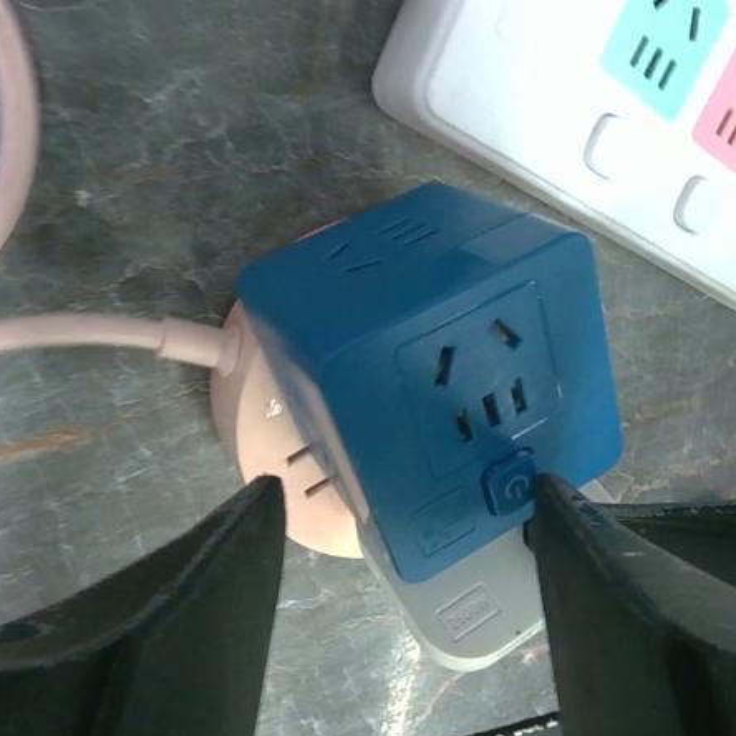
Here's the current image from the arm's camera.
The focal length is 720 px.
The lateral offset of the white power strip at (730, 150) from the gripper fingertips is 10 centimeters right.
In the pointing direction, the distance still to close between the jaws and the white power strip at (730, 150) is 12 centimeters.
Distance from the claw tips to the blue cube at (448, 382) is estimated at 3 centimeters.
